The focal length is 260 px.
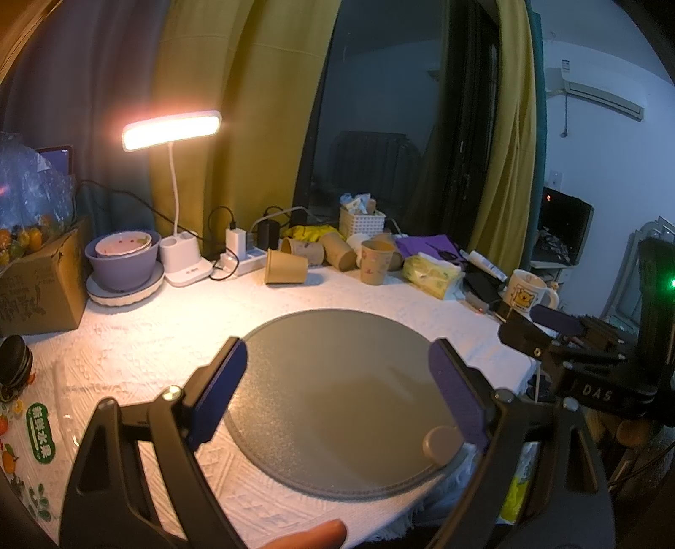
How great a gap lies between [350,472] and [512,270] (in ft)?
4.008

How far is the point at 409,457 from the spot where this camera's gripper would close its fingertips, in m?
0.187

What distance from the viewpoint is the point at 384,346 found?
1.229 ft

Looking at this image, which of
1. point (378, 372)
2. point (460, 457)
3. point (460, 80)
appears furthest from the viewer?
point (460, 80)

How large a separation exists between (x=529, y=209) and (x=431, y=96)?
0.706 metres

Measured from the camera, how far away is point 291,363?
1.047 ft

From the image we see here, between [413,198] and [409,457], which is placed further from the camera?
[413,198]

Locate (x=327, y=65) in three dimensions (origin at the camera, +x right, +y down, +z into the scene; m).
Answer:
(-0.025, -0.569, 0.541)

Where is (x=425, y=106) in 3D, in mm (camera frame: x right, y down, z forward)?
(398, -740, 928)

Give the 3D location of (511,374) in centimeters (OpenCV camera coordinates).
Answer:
(28.3, 16.4, 32.4)

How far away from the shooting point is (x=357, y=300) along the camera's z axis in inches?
19.43

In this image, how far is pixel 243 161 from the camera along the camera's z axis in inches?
19.35

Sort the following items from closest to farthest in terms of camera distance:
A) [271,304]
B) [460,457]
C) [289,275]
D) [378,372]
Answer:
[460,457]
[378,372]
[271,304]
[289,275]

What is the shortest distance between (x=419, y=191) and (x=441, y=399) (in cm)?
107.9

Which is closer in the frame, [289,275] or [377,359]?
[377,359]

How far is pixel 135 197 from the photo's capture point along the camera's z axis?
15.29 inches

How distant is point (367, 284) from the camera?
1.825 feet

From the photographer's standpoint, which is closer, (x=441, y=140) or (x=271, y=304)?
(x=271, y=304)

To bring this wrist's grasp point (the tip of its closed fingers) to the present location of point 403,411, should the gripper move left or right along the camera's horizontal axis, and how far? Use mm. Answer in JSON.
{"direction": "right", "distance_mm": 79}

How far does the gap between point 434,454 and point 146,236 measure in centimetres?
57.6

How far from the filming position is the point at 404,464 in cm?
20.0

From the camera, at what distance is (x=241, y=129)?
0.450 m

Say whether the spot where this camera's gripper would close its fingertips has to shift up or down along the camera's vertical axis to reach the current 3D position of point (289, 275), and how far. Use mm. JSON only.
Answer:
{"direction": "up", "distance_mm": 31}

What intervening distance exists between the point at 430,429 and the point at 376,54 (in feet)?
3.292

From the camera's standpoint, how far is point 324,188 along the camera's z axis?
756 millimetres

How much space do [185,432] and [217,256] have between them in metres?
0.541

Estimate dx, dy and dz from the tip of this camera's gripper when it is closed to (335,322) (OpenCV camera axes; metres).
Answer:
(-0.002, 0.046, 0.284)
